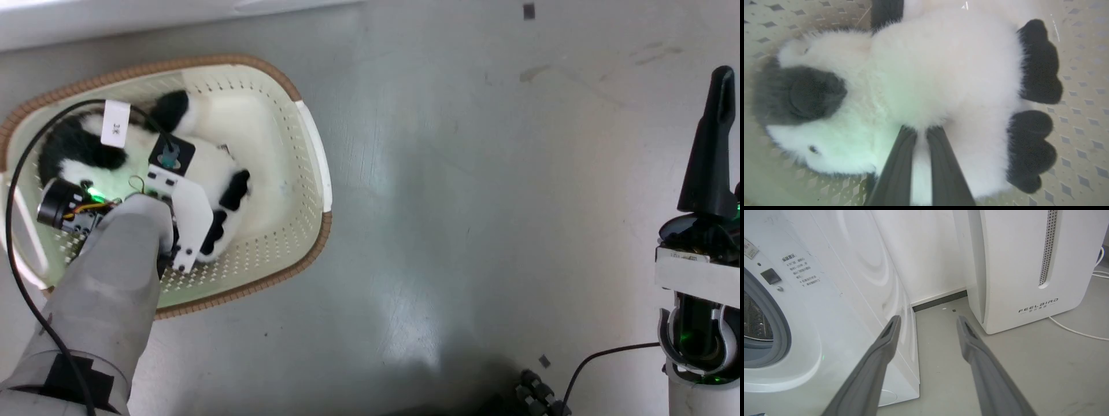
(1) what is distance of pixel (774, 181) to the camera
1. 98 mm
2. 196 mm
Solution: 1
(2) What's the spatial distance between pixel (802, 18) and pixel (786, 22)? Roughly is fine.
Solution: 13 mm
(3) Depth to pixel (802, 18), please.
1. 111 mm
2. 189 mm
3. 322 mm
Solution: 1
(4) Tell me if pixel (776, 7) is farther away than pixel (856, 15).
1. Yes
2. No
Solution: 2
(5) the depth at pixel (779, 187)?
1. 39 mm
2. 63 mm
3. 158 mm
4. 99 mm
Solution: 4
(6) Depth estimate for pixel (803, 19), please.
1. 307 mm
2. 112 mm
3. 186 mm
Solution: 2
